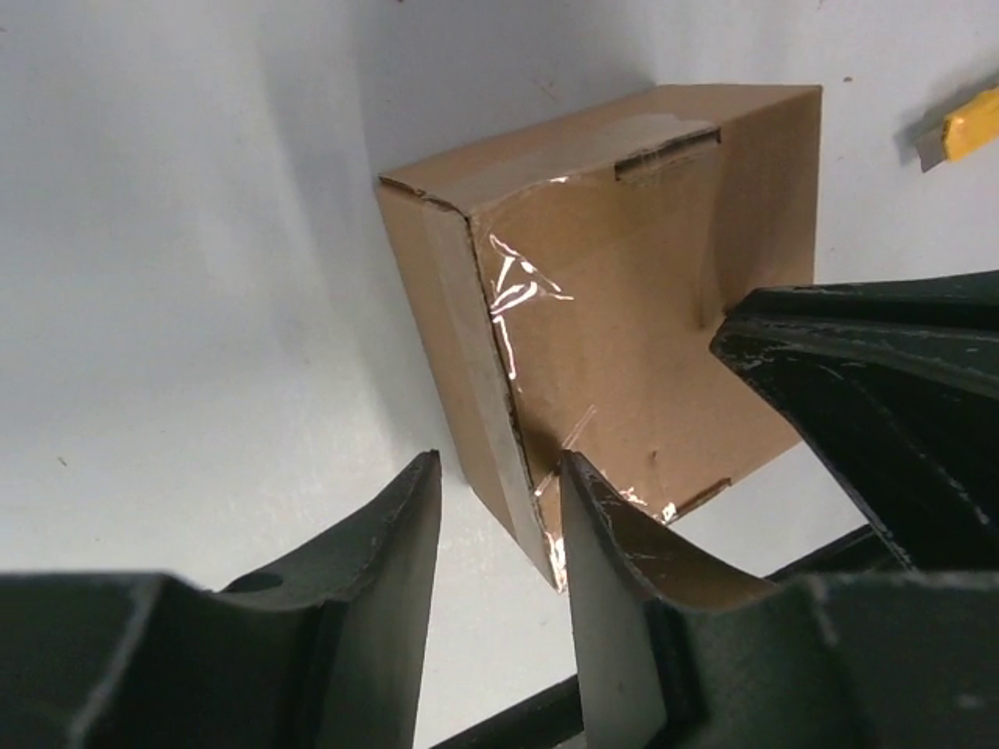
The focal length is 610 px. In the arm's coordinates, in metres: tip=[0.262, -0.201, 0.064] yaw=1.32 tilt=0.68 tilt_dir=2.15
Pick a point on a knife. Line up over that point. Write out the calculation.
Knife: at (968, 127)
Where the gripper would land: (489, 444)
Gap right in the image ≈ 0.256 m
Gap up in the image ≈ 0.071 m
Image right, in the arm's axes = (cos(yaw), sin(yaw)) = (cos(1.32), sin(1.32)) = (0.248, 0.969)
Image up, in the arm's axes = (-sin(yaw), cos(yaw)) = (-0.969, 0.248)
Move = gap right × image right + gap up × image up = 0.256 × (0.248, 0.969) + 0.071 × (-0.969, 0.248) = (-0.005, 0.266) m
Goal = tip + move = (0.262, -0.201) + (-0.005, 0.266) = (0.257, 0.065) m
Distance to move = √((-0.005)² + 0.266²) = 0.266 m
Already lined up (within 0.02 m)? 0.266 ≥ 0.02, so no
